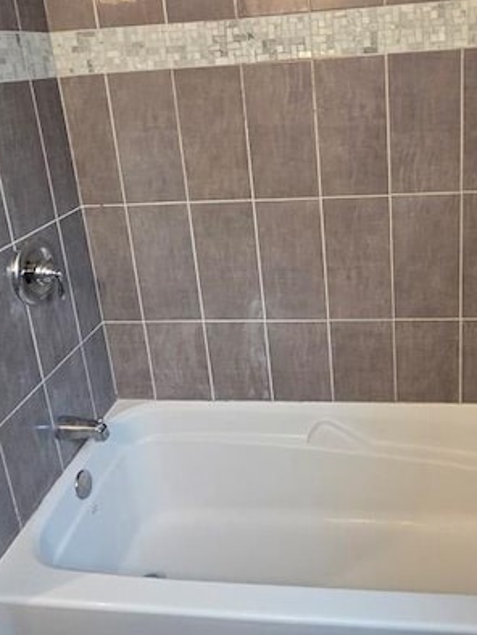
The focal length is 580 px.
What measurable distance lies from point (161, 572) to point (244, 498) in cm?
30

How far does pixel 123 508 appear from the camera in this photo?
1.96 m

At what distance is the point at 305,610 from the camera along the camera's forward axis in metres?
1.27

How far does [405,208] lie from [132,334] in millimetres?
956

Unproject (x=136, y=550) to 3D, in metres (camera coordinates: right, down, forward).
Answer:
(-0.28, 0.66, 1.97)

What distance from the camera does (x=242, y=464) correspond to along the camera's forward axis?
6.51 ft

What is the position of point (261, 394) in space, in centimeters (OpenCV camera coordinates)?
(9, 22, 195)

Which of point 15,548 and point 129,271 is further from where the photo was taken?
point 129,271

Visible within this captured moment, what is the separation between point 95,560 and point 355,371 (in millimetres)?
878

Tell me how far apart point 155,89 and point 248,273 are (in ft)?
1.98

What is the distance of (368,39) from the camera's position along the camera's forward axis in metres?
1.38

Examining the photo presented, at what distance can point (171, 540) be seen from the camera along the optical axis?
6.54ft

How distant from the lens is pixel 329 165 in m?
1.56

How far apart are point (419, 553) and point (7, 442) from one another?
1.16 m

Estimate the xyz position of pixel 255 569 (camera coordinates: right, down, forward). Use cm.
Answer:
(7, 68, 185)

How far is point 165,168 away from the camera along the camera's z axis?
1687 mm

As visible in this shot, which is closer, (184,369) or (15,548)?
(15,548)

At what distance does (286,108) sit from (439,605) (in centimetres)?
119

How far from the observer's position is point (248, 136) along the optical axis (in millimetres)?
1579

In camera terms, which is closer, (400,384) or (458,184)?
(458,184)

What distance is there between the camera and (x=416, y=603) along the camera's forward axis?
124 centimetres
